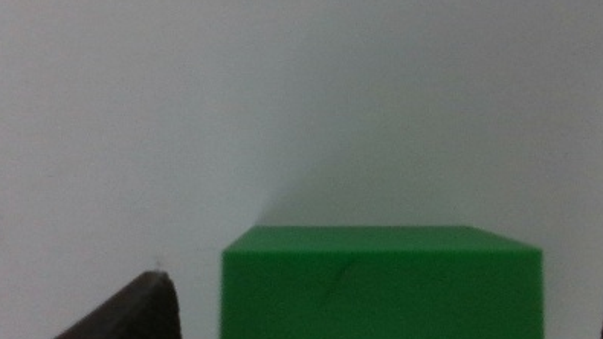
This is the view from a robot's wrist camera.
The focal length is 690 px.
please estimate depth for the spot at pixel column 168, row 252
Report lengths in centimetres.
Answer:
15.1 centimetres
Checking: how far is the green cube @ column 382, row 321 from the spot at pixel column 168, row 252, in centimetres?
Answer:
5.8 centimetres
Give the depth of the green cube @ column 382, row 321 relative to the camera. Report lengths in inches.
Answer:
4.3 inches
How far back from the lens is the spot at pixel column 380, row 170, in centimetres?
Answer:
15.3 centimetres
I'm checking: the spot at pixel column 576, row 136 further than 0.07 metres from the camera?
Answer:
yes
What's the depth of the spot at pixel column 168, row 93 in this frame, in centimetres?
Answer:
15.3 centimetres
